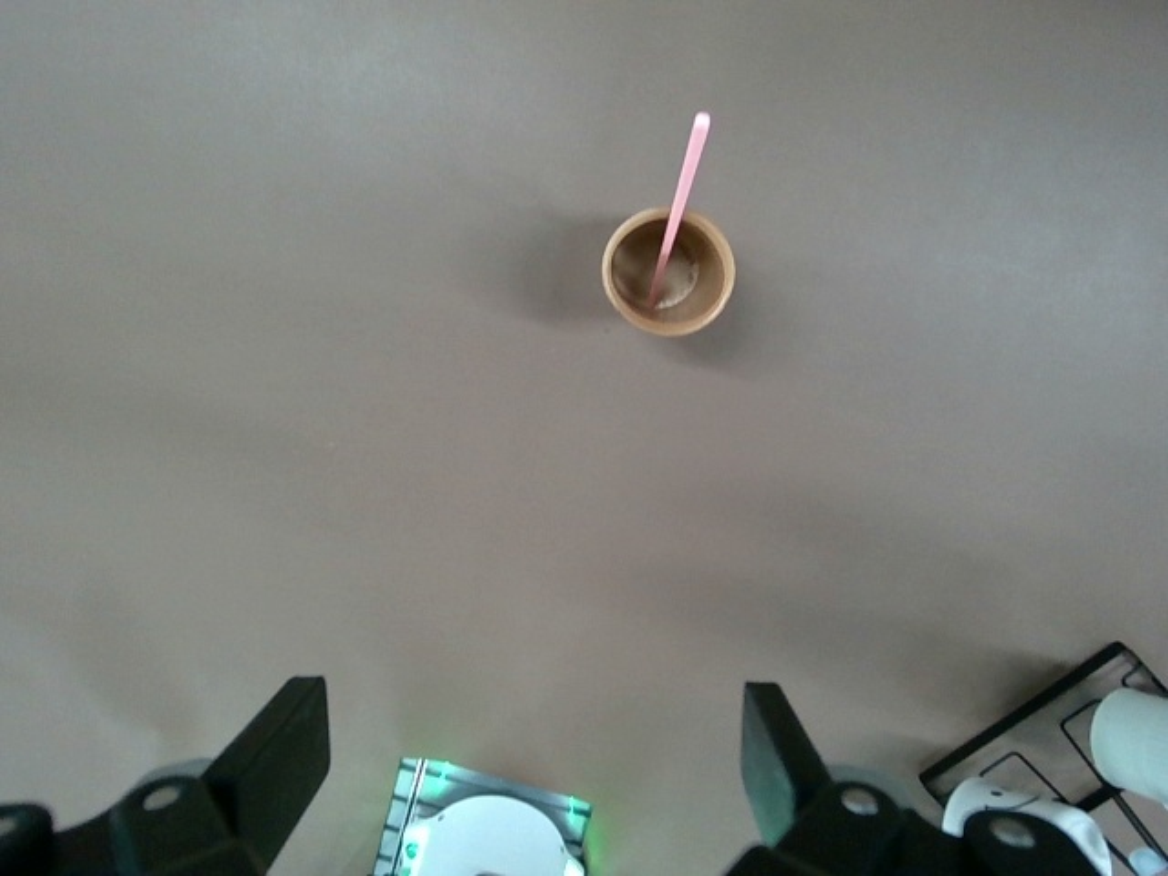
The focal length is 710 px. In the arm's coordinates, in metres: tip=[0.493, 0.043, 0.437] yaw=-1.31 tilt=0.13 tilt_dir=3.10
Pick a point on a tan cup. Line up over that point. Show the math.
Tan cup: pixel (712, 274)
Where the gripper would land: (590, 388)
Offset right in the image ≈ 0.088 m
Offset up in the image ≈ 0.092 m
Image right, in the arm's axes = (cos(yaw), sin(yaw)) = (cos(-1.31), sin(-1.31)) = (0.258, -0.966)
Image up, in the arm's axes = (-sin(yaw), cos(yaw)) = (0.966, 0.258)
Move = offset right * image right + offset up * image up = 0.088 * (0.258, -0.966) + 0.092 * (0.966, 0.258) = (0.112, -0.061) m
Target = tip + move = (0.493, 0.043) + (0.112, -0.061) = (0.605, -0.018) m
Length of the move = sqrt(0.112^2 + (-0.061)^2) = 0.128 m
Already lined up (within 0.02 m)? 0.128 >= 0.02, so no
